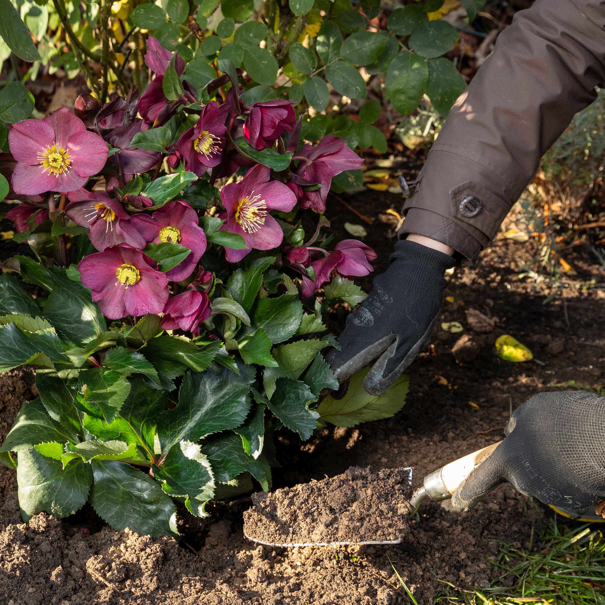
Compute the norm of the vector from the garden trowel at (428, 488) to point (268, 510).
=> approximately 6.1 inches
The black gardening glove at (393, 317) is how far from the camera?
=> approximately 34.3 inches
Report the depth value at the trowel blade at (331, 544).
=> approximately 31.6 inches
Kindly provide the distance between the black gardening glove at (393, 317) and the trowel blade at (331, 544).
=> approximately 8.6 inches
Find the distance between the hellebore plant at (167, 296) and the camera.
=> approximately 28.8 inches
